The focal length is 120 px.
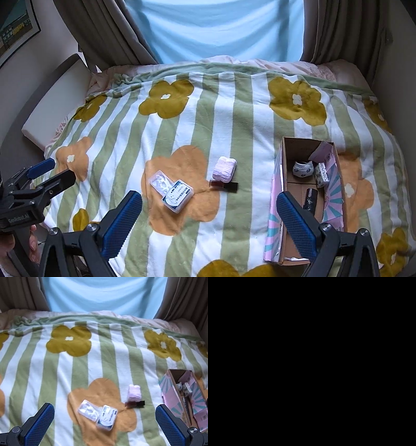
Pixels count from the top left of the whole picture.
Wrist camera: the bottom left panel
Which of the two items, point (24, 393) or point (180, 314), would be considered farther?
point (180, 314)

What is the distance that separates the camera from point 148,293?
0.949 metres

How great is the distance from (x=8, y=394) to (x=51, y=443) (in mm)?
273

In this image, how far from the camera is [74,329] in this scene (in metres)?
0.694

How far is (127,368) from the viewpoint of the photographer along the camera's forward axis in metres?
0.587

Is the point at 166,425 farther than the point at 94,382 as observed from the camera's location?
No

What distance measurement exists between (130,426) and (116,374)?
245mm

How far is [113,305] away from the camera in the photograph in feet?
3.373

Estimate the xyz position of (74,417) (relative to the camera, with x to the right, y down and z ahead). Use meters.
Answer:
(-0.112, 0.207, 0.406)

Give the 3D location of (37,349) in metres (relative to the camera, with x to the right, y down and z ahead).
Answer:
(-0.352, -0.070, 0.569)

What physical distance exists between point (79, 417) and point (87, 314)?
65.7 cm

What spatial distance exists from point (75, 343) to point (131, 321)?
0.431m

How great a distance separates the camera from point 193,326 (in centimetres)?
94.7

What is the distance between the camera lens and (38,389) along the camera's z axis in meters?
0.436

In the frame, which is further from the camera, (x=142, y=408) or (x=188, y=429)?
(x=142, y=408)

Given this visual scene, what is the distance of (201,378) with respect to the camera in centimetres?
59.7

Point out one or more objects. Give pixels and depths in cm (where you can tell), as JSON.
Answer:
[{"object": "white-and-blue labelled case", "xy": [106, 417], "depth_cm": 41.4}, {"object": "pink padded pouch", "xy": [134, 393], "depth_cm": 47.8}, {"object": "clear plastic case", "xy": [88, 410]}, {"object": "small dark bottle", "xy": [135, 404], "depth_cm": 46.6}, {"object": "open cardboard box", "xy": [167, 387], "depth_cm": 48.2}, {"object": "striped blanket", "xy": [85, 368], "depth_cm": 54.8}]

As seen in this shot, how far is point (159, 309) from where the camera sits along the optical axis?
0.951 m
